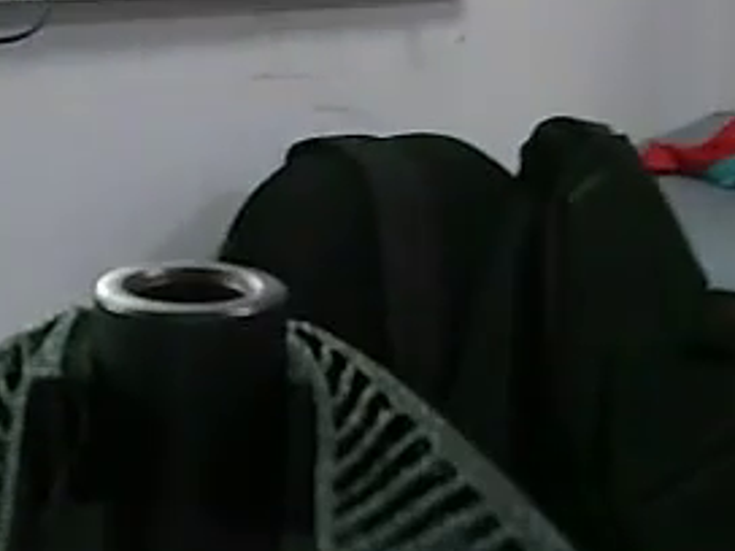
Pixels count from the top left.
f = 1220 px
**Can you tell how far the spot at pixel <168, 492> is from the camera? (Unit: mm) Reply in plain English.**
125 mm or so.

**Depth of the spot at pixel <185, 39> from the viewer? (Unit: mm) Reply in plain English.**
Roughly 861 mm from the viewpoint.

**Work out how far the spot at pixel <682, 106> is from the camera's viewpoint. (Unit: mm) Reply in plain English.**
Close to 2122 mm.

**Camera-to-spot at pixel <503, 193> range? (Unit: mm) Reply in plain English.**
972 mm.

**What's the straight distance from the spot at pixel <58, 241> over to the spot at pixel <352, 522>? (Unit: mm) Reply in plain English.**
I'd say 701 mm.

